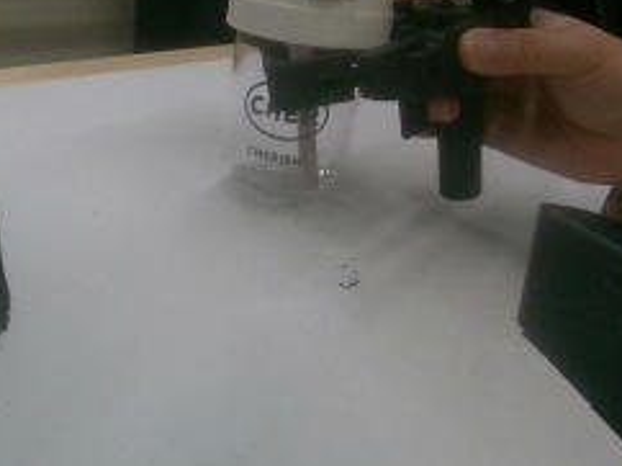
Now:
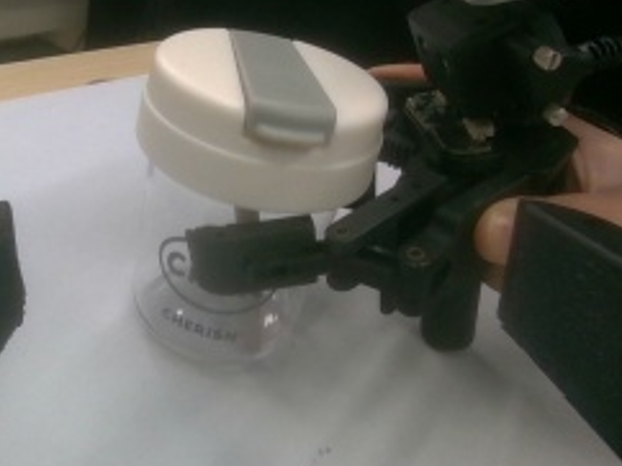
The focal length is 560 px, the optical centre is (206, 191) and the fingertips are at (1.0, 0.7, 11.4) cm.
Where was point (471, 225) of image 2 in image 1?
[454, 41]
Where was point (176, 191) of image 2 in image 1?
[254, 54]
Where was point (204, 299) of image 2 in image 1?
[278, 130]
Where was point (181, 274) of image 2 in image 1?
[261, 112]
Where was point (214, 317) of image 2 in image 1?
[285, 144]
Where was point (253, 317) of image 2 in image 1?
[312, 149]
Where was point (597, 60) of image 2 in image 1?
out of view
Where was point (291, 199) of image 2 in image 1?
[333, 36]
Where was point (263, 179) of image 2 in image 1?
[313, 22]
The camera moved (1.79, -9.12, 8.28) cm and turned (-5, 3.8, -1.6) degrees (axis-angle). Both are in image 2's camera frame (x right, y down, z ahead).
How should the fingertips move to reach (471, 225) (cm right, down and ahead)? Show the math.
In image 1: (454, 41)
Lens distortion: small
Without the rotation = (454, 41) rotated by (5, -3.8, 1.6) degrees = (421, -1)
Disparity in y = -1 - 225 = -226 px
Pixels from centre = -1 - 191 = -192 px
Depth = (focal length × move down - pixels from centre × move ahead) / disparity = (560 × (-9.12) - (-192) × 8.28) / (-226) = (-5107.2 - (-1589.76)) / (-226) = -3517.44 / (-226) = 15.6 cm
Right of the camera = (x - centre x) × depth / focal length = (471 - 206) × 15.6 / 560 = 7.4 cm
Down from the camera = (y - centre y) × depth / focal length = (225 - 191) × 15.6 / 560 = 0.9 cm
From the fingertips = (right, down, depth) - fingertips = (7.4, 0.9, 15.6) - (1.0, 0.7, 11.4) = (6.4, 0.2, 4.2) cm
Would closing now pinch that exact spot? no
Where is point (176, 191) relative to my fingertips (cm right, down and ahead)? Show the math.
In image 1: (254, 54)
Lens distortion: small
Without the rotation = (254, 54) rotated by (5, -3.8, 1.6) degrees = (222, 2)
Disparity in y = 2 - 191 = -189 px
Pixels from centre = 2 - 191 = -189 px
Depth = (focal length × move down - pixels from centre × move ahead) / disparity = (560 × (-9.12) - (-189) × 8.28) / (-189) = (-5107.2 - (-1564.92)) / (-189) = -3542.28 / (-189) = 18.7 cm
Right of the camera = (x - centre x) × depth / focal length = (176 - 206) × 18.7 / 560 = -1.0 cm
Down from the camera = (y - centre y) × depth / focal length = (191 - 191) × 18.7 / 560 = 0.0 cm
From the fingertips = (right, down, depth) - fingertips = (-1.0, 0.0, 18.7) - (1.0, 0.7, 11.4) = (-2.0, -0.7, 7.3) cm
Would closing now pinch that exact spot? no
